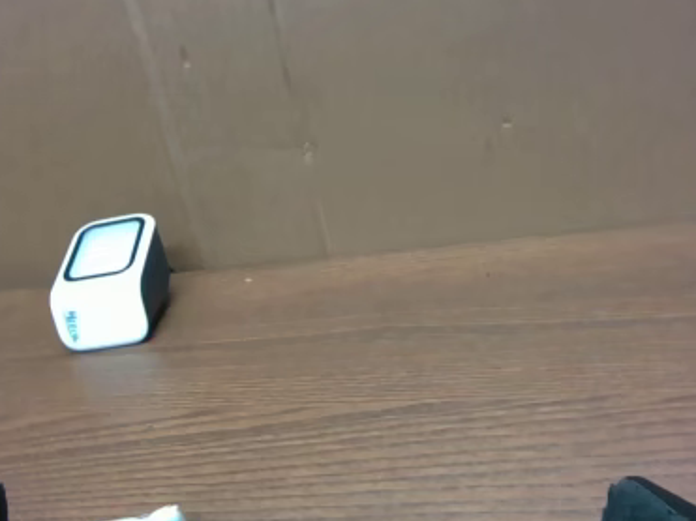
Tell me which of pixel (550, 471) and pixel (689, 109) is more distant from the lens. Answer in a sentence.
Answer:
Comparing how far pixel (550, 471) and pixel (689, 109) are from the camera, the farther is pixel (689, 109).
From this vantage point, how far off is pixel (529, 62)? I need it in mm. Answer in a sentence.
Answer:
Along the camera's viewing axis, pixel (529, 62) is 536 millimetres out.
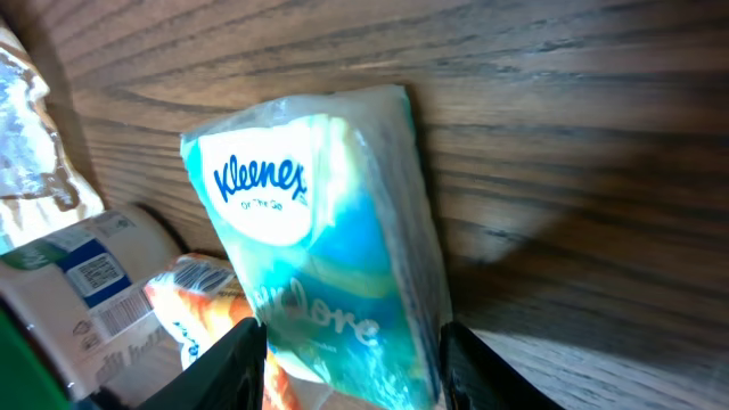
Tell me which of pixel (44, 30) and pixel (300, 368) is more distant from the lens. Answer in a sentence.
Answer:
Comparing how far pixel (44, 30) and pixel (300, 368) are from the camera, the farther is pixel (44, 30).
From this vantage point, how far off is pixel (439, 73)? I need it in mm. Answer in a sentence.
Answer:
Along the camera's viewing axis, pixel (439, 73) is 75 millimetres out.
